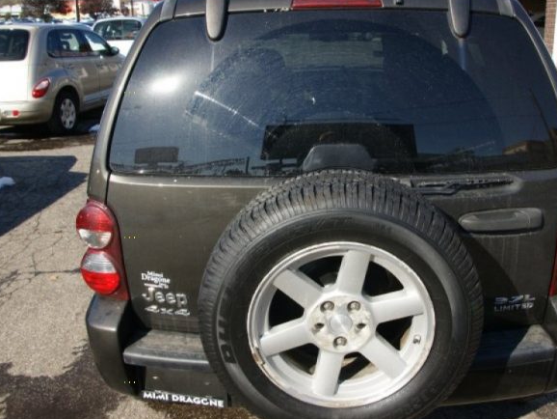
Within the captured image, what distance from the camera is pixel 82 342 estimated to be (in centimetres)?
346

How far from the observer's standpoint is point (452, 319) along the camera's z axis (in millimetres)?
1865

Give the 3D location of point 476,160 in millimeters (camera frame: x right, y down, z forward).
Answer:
(746, -183, 2033)

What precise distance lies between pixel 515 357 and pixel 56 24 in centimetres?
986

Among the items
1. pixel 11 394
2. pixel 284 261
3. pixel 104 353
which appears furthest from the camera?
pixel 11 394

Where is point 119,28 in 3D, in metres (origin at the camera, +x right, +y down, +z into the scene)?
(-4.64, -5.28, 16.30)

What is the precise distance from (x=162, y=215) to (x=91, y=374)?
1466mm

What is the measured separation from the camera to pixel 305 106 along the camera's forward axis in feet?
6.86

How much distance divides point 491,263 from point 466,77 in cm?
71

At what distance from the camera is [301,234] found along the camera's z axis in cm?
182

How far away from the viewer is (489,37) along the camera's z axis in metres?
2.06

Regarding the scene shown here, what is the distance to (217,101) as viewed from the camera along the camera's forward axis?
212 centimetres

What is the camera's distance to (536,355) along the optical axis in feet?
6.79

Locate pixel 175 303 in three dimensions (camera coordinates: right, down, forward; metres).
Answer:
(-0.40, 0.37, 2.24)

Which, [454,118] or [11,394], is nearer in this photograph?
[454,118]

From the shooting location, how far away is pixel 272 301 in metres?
2.13

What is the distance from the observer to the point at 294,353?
216 centimetres

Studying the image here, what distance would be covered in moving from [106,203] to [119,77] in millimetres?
498

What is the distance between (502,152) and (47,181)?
6083mm

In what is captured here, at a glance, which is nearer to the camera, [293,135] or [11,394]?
[293,135]

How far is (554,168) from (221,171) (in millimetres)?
1266

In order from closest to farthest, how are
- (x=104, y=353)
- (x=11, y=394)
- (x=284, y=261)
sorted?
(x=284, y=261) < (x=104, y=353) < (x=11, y=394)
